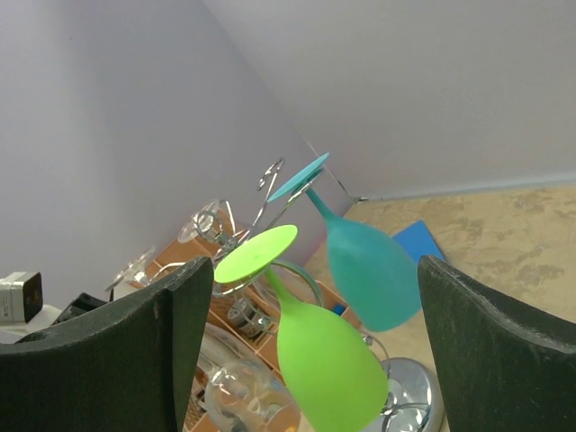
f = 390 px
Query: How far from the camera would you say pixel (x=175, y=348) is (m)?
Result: I'd say 0.112 m.
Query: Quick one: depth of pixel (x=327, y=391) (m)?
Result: It's about 0.307 m away.
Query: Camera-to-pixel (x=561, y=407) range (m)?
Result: I'd say 0.059 m.
